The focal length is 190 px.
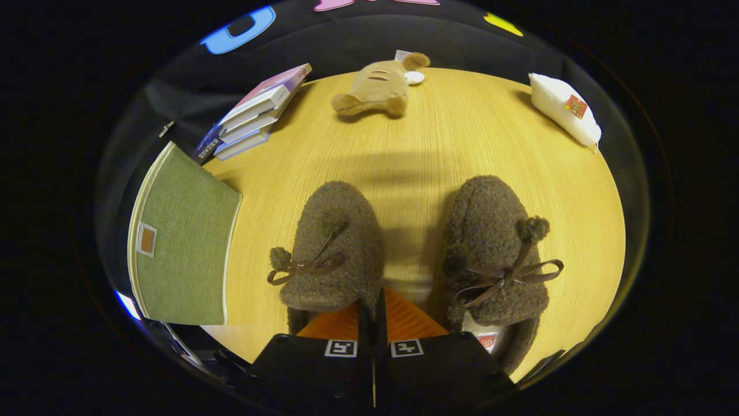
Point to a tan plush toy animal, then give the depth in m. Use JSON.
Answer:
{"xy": [378, 86], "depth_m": 0.221}

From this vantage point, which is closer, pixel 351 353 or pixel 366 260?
pixel 351 353

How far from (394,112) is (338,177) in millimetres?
141

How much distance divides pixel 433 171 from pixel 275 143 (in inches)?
12.01

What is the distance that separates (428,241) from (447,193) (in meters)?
0.059

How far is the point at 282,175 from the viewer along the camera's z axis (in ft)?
0.861

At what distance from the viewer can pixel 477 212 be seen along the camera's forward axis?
0.122 meters

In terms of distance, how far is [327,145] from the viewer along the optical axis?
25.9cm

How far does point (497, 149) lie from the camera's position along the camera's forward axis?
187 mm

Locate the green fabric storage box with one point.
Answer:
[182, 248]

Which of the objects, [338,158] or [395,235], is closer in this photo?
[395,235]

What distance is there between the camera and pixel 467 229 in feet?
0.397

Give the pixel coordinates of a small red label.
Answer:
[577,106]

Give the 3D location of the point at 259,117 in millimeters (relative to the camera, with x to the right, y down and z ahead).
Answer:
(-215, -208, 258)

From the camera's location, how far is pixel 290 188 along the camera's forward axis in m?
0.244

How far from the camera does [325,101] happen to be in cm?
33.2

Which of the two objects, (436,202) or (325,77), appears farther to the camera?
(325,77)

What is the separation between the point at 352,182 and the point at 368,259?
0.117 meters

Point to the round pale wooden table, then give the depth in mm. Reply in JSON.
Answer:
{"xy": [439, 144], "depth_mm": 209}

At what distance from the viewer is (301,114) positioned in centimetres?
33.8

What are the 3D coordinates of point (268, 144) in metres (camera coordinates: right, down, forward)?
(-0.218, -0.165, 0.318)
